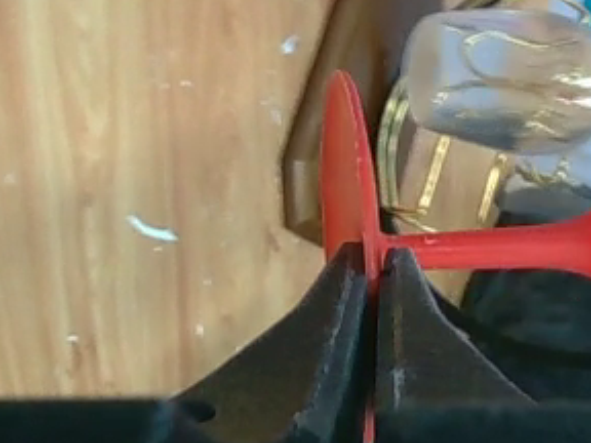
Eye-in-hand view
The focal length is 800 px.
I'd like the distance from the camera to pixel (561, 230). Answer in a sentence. The distance between the lens and pixel (561, 230) is 16.4 centimetres.
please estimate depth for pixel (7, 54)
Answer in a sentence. The depth of pixel (7, 54) is 32.0 centimetres.
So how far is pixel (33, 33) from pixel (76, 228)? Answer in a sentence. Taking depth into account, pixel (33, 33) and pixel (76, 228) are 8.6 centimetres apart.
